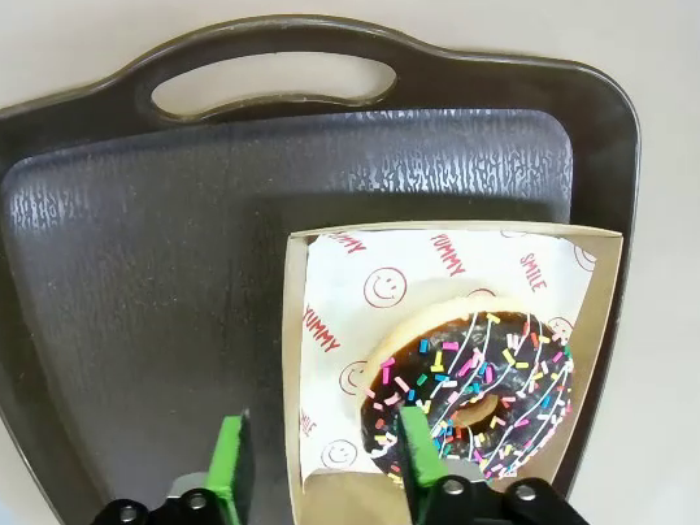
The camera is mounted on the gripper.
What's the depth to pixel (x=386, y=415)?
I'd estimate 16.6 cm.
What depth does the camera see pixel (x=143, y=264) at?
It's roughly 18.0 cm from the lens.
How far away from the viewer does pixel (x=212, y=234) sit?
Looks like 18.1 cm.
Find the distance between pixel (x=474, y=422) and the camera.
About 17.2 cm from the camera.
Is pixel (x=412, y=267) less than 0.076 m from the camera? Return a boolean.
False
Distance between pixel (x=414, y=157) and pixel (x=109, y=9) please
Just about 13.6 cm.
